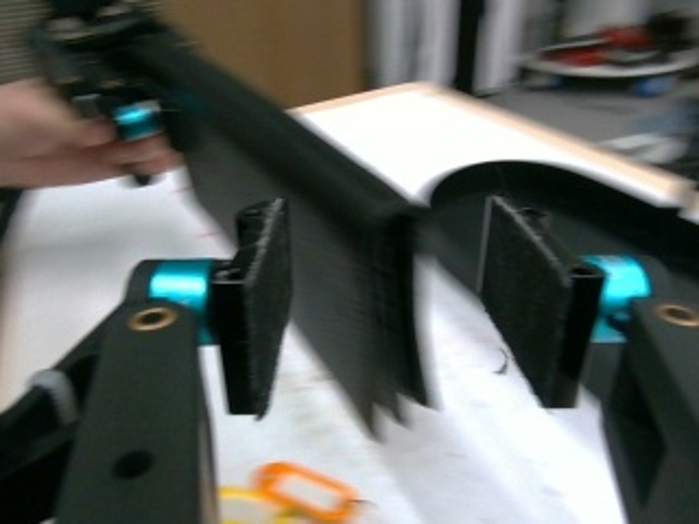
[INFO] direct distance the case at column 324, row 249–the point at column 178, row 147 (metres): 0.127
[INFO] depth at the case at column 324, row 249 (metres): 0.148
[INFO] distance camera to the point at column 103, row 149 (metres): 0.313
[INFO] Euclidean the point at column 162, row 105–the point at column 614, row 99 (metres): 3.038
